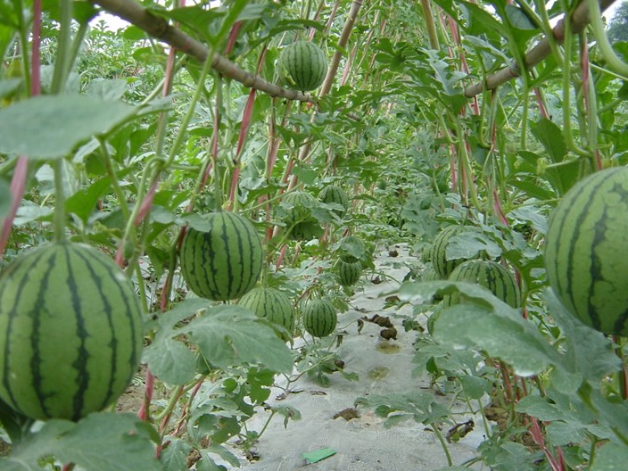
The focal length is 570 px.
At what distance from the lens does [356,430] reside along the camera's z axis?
3.10 metres

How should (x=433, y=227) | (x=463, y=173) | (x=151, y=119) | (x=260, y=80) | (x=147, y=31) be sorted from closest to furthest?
(x=147, y=31) < (x=260, y=80) < (x=463, y=173) < (x=433, y=227) < (x=151, y=119)

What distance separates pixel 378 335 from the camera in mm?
4664

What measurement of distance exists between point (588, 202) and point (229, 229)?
84 centimetres

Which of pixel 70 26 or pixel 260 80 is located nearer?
pixel 70 26

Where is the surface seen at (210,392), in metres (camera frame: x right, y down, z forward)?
(-0.38, 0.58, 2.10)

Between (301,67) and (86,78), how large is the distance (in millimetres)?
3890

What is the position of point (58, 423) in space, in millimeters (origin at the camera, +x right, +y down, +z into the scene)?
(-290, 213, 649)

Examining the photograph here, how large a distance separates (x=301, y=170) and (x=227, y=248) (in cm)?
123

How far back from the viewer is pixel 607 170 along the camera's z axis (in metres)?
0.81

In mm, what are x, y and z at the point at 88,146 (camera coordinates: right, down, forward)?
(-436, -172, 1105)

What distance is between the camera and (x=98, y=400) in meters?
0.70

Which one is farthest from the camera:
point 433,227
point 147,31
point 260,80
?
point 433,227

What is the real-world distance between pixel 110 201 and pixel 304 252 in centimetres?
196

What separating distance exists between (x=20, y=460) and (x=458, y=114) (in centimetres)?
176

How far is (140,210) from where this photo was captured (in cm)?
110

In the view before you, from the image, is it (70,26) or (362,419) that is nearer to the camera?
(70,26)

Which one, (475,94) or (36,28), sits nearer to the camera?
(36,28)

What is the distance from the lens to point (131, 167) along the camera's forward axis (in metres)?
1.17

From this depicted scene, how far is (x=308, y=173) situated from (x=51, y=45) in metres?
2.85

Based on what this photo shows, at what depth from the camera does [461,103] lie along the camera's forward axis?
1933 millimetres

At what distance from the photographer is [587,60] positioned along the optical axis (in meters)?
1.08

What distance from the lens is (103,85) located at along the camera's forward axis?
1.16m
